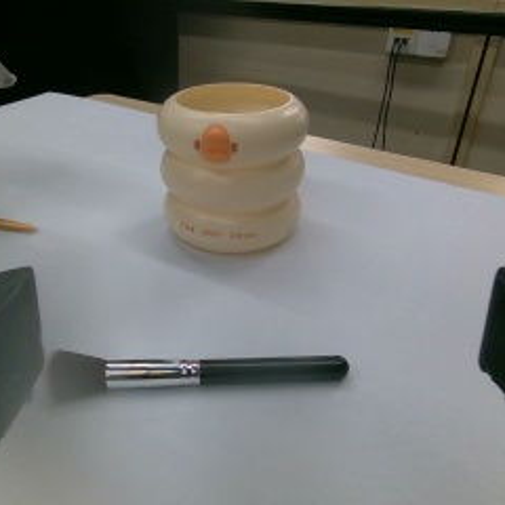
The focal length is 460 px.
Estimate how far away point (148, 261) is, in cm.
32.0
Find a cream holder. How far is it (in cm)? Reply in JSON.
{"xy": [232, 125], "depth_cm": 27.1}
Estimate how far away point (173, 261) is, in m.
0.32
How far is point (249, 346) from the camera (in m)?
0.25
